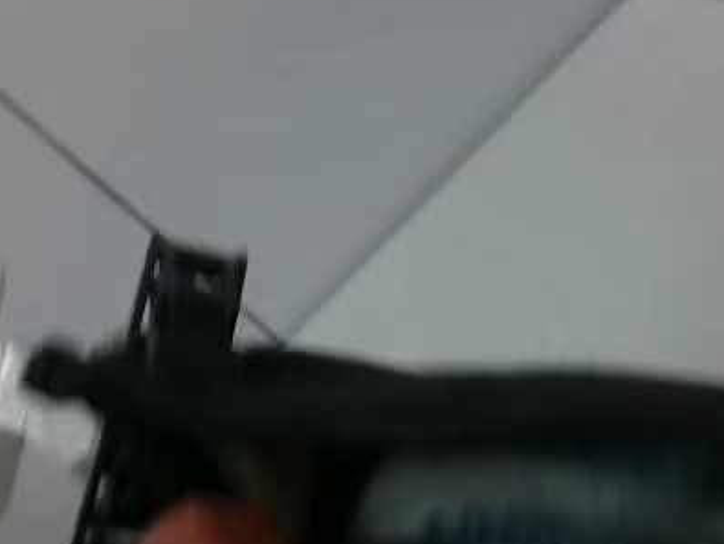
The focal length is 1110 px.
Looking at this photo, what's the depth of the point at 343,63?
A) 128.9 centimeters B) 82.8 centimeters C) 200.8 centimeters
B)
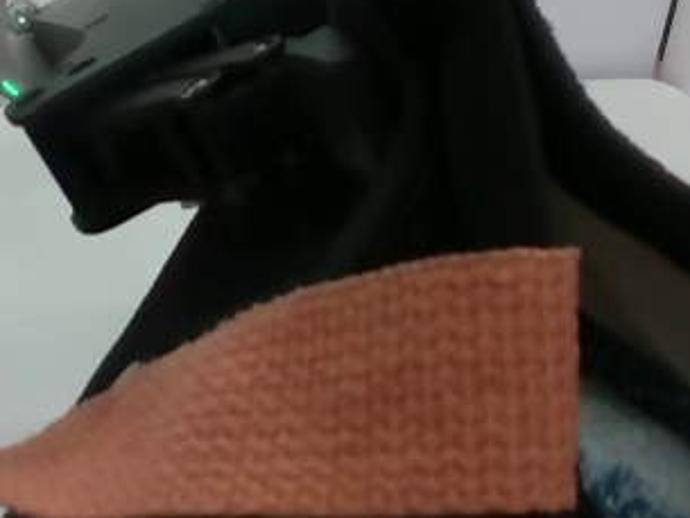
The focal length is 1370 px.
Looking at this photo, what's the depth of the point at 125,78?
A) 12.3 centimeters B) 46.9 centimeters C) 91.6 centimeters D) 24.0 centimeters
D)
